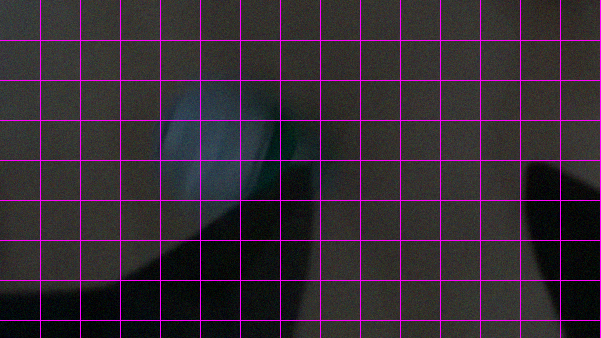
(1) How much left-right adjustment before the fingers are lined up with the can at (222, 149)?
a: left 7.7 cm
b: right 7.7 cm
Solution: a
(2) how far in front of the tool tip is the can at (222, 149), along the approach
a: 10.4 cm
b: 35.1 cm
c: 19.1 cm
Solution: a
